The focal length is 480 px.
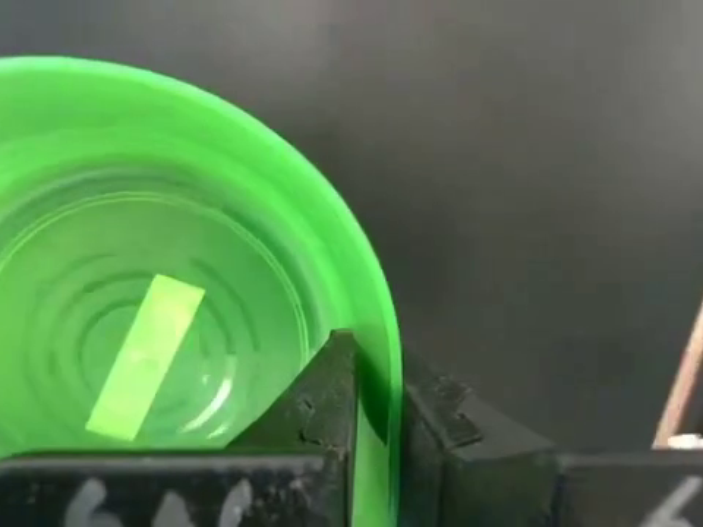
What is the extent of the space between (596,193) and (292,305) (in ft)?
0.309

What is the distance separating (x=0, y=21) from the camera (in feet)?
0.316

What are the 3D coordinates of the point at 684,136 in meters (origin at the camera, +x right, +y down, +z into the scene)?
(0.098, -0.037, 0.145)

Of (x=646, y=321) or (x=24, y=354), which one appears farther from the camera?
(x=646, y=321)

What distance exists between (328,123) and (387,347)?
0.060m

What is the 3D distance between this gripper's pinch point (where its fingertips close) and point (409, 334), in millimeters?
31

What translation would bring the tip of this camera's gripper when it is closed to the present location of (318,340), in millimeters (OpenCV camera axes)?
(-11, 0, 13)

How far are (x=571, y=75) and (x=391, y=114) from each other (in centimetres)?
5.2

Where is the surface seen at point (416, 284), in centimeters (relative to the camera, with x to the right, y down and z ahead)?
(1.8, 0.6, 13.5)

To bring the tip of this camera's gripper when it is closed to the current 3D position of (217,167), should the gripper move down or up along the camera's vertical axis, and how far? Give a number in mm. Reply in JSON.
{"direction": "up", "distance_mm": 43}

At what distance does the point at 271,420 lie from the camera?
64mm

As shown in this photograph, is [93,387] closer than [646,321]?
Yes

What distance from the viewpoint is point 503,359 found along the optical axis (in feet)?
0.484

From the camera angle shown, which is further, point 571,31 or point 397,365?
point 571,31

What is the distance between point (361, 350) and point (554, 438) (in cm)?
9.9

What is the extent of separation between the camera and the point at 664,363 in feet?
0.536

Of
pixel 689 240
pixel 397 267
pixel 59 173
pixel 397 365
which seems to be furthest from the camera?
pixel 689 240

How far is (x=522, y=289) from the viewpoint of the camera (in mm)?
143

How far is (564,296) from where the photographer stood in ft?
0.484

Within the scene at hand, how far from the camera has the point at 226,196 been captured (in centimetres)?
11.7

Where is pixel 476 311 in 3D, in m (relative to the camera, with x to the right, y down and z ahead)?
(0.036, 0.014, 0.141)

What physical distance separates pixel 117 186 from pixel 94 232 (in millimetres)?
15

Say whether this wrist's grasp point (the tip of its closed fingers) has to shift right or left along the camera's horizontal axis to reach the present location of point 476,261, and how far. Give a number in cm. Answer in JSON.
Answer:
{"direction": "right", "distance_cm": 3.3}

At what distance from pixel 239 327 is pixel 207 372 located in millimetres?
16

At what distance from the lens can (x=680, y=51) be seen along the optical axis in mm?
139

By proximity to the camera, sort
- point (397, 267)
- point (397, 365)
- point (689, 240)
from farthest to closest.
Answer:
point (689, 240)
point (397, 267)
point (397, 365)

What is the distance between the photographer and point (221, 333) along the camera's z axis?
0.130 meters
